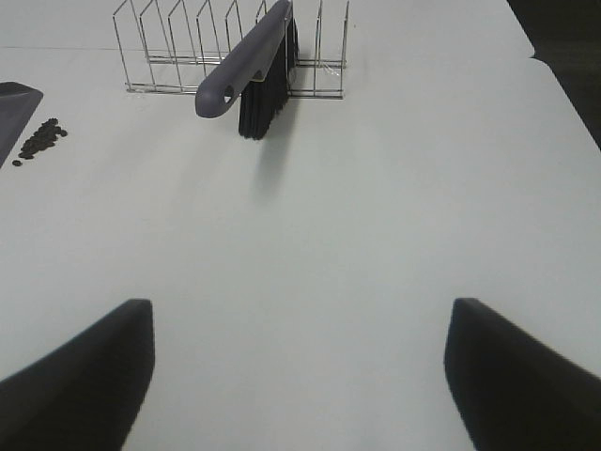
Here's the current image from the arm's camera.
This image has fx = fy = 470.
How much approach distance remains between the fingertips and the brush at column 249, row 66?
About 391 mm along the axis.
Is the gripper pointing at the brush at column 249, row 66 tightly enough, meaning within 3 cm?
No.
